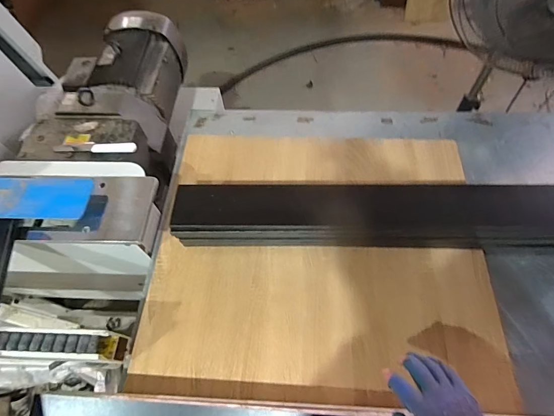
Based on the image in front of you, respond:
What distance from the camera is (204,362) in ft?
1.928

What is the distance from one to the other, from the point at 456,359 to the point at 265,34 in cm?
220.4

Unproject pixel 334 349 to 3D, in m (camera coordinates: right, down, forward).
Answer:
(0.101, 0.247, 0.585)

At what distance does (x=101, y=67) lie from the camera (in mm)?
890

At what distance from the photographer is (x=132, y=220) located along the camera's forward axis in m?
0.654

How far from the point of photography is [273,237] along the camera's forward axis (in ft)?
2.120

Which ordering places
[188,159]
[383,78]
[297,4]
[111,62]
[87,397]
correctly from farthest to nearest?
[297,4] → [383,78] → [111,62] → [188,159] → [87,397]

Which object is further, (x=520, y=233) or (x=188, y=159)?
(x=188, y=159)

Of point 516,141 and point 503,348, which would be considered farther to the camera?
point 516,141

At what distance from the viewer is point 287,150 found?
0.806 meters

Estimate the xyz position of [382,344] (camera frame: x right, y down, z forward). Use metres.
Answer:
(0.185, 0.238, 0.583)

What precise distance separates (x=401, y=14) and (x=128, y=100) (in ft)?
6.878

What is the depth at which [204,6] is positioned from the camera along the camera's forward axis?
7.354 ft

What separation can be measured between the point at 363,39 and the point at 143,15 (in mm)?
1549

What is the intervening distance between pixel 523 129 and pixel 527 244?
1.065 ft

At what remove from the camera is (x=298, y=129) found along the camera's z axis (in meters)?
0.849

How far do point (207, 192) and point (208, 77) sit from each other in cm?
156.9

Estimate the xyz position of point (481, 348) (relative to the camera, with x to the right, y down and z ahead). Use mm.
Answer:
(353, 241, 569)

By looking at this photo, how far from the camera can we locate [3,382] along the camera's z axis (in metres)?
1.100

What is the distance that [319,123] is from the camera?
85.2 cm

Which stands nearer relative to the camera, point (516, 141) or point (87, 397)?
point (87, 397)

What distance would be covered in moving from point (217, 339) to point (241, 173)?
0.358m

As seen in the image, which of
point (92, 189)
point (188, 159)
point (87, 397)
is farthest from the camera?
point (188, 159)
